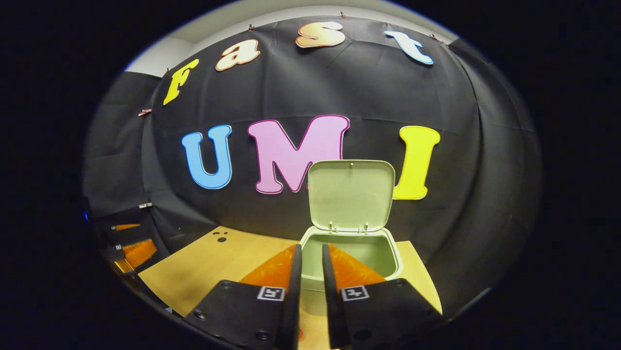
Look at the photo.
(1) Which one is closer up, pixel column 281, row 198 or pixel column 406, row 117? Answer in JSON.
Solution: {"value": "pixel column 406, row 117"}
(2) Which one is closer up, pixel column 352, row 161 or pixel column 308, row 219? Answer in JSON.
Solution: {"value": "pixel column 352, row 161"}
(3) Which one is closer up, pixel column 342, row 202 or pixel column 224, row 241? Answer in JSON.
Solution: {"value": "pixel column 342, row 202"}
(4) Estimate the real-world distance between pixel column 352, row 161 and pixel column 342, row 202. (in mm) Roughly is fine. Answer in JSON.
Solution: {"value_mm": 105}
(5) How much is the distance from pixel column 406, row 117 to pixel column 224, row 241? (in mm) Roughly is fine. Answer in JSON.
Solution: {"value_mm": 985}
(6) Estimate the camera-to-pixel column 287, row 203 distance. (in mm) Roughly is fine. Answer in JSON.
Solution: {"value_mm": 586}
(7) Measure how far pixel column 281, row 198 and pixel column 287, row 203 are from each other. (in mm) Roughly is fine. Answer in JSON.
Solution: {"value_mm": 32}
